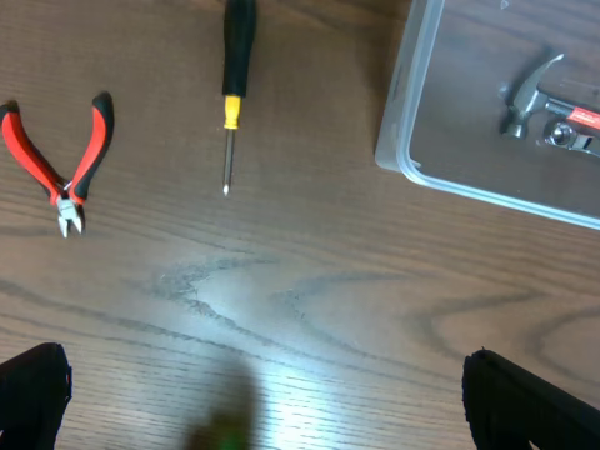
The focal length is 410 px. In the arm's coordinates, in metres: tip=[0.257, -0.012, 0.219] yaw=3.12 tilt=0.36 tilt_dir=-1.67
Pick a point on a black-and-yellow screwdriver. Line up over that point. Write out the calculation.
Black-and-yellow screwdriver: pixel (235, 61)
Spot straight below the gripper: (259, 240)
Offset right in the picture ≈ -0.019 m
Offset up in the picture ≈ 0.135 m
Picture right, in the arm's axes = (cos(yaw), sin(yaw)) = (cos(3.12), sin(3.12)) = (-1.000, 0.022)
Picture up, in the arm's axes = (-sin(yaw), cos(yaw)) = (-0.022, -1.000)
Move = offset right × picture right + offset up × picture up = -0.019 × (-1.000, 0.022) + 0.135 × (-0.022, -1.000) = (0.016, -0.135) m
Target = tip + move = (0.257, -0.012) + (0.016, -0.135) = (0.273, -0.147) m
Distance to move = √(0.016² + (-0.135)²) = 0.136 m
Already lined up (within 0.02 m)? 0.136 ≥ 0.02, so no
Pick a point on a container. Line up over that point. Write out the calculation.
Container: pixel (474, 43)
Spot straight below the gripper: (259, 240)
Offset right in the picture ≈ 0.164 m
Offset up in the picture ≈ 0.154 m
Picture right, in the arm's axes = (cos(yaw), sin(yaw)) = (cos(3.12), sin(3.12)) = (-1.000, 0.022)
Picture up, in the arm's axes = (-sin(yaw), cos(yaw)) = (-0.022, -1.000)
Move = offset right × picture right + offset up × picture up = 0.164 × (-1.000, 0.022) + 0.154 × (-0.022, -1.000) = (-0.167, -0.150) m
Target = tip + move = (0.257, -0.012) + (-0.167, -0.150) = (0.090, -0.162) m
Distance to move = √((-0.167)² + (-0.150)²) = 0.224 m
Already lined up (within 0.02 m)? 0.224 ≥ 0.02, so no
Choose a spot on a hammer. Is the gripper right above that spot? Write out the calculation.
Hammer: pixel (533, 100)
Spot straight below the gripper: (259, 240)
Offset right in the picture ≈ 0.212 m
Offset up in the picture ≈ 0.112 m
Picture right, in the arm's axes = (cos(yaw), sin(yaw)) = (cos(3.12), sin(3.12)) = (-1.000, 0.022)
Picture up, in the arm's axes = (-sin(yaw), cos(yaw)) = (-0.022, -1.000)
Move = offset right × picture right + offset up × picture up = 0.212 × (-1.000, 0.022) + 0.112 × (-0.022, -1.000) = (-0.214, -0.107) m
Target = tip + move = (0.257, -0.012) + (-0.214, -0.107) = (0.043, -0.119) m
Distance to move = √((-0.214)² + (-0.107)²) = 0.239 m
Lined up (within 0.02 m)? 0.239 ≥ 0.02, so no
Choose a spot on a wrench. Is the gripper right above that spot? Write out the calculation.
Wrench: pixel (563, 136)
Spot straight below the gripper: (259, 240)
Offset right in the picture ≈ 0.238 m
Offset up in the picture ≈ 0.084 m
Picture right, in the arm's axes = (cos(yaw), sin(yaw)) = (cos(3.12), sin(3.12)) = (-1.000, 0.022)
Picture up, in the arm's axes = (-sin(yaw), cos(yaw)) = (-0.022, -1.000)
Move = offset right × picture right + offset up × picture up = 0.238 × (-1.000, 0.022) + 0.084 × (-0.022, -1.000) = (-0.240, -0.079) m
Target = tip + move = (0.257, -0.012) + (-0.240, -0.079) = (0.017, -0.091) m
Distance to move = √((-0.240)² + (-0.079)²) = 0.253 m
Lined up (within 0.02 m)? 0.253 ≥ 0.02, so no
